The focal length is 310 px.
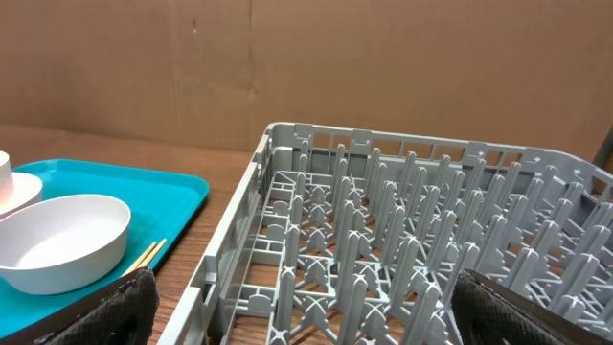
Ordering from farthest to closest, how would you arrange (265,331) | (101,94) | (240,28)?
(101,94) > (240,28) > (265,331)

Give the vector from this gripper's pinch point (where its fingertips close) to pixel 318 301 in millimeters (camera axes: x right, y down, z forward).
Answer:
(13, 81, 181)

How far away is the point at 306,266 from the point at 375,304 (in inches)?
3.08

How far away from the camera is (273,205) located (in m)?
0.462

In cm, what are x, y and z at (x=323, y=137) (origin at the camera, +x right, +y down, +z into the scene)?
(3.2, -5.6, 51.9)

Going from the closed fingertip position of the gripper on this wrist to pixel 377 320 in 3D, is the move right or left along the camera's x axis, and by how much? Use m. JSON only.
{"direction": "right", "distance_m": 0.064}

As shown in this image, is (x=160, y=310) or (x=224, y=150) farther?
(x=224, y=150)

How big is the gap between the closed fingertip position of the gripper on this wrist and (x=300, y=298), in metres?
0.218

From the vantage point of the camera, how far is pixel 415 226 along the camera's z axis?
42.8 cm

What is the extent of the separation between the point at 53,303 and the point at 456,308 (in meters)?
0.341

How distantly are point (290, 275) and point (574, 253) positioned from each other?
39.2 cm

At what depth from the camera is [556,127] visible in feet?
1.844

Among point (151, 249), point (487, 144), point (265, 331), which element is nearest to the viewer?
point (265, 331)

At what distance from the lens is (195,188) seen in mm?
481

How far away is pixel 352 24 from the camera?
519 millimetres

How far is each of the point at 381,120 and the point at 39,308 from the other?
1.766 ft

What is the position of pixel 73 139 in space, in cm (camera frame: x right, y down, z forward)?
(-46.7, -6.4, 62.3)

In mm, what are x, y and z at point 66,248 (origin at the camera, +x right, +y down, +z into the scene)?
(-259, 85, 335)

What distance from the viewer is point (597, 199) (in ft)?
1.414

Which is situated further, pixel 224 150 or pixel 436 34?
pixel 224 150

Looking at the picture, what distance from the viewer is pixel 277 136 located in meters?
0.498

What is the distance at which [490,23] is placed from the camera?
19.73 inches

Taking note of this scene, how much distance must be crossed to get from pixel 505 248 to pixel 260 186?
327 mm

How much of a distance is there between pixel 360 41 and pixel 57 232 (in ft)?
1.664

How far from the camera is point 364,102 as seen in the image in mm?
573

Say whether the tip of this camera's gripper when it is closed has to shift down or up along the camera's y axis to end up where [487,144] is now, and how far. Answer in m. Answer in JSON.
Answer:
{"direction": "up", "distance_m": 0.077}
